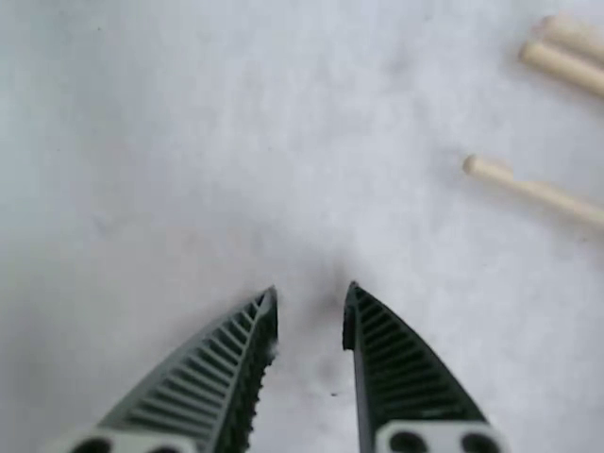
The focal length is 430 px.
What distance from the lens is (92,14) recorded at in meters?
0.134

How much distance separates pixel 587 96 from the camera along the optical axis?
11.4 cm

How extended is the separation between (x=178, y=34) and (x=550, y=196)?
4.66 inches

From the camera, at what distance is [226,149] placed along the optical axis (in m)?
0.132

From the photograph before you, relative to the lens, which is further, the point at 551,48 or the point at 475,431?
the point at 551,48

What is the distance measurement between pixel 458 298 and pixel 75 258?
0.122 meters

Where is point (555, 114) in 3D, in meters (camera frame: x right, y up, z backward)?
(0.069, 0.031, -0.116)

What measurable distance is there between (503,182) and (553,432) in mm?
74

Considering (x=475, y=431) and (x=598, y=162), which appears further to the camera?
(x=598, y=162)

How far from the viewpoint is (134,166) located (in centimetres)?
13.6

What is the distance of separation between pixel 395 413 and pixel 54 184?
0.413ft

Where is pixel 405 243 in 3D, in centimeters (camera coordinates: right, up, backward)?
(3.1, -0.5, -12.6)

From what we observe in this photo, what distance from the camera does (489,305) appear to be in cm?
12.4

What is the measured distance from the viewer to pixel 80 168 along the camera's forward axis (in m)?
0.139

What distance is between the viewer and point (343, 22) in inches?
4.86

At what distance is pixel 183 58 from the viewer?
0.430ft

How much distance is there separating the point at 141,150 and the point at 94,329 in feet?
0.203

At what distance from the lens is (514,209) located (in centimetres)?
12.1

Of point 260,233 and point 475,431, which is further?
point 260,233

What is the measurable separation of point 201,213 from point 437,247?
0.073 m

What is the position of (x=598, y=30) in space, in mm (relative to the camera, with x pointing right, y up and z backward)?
(80, 53, -114)
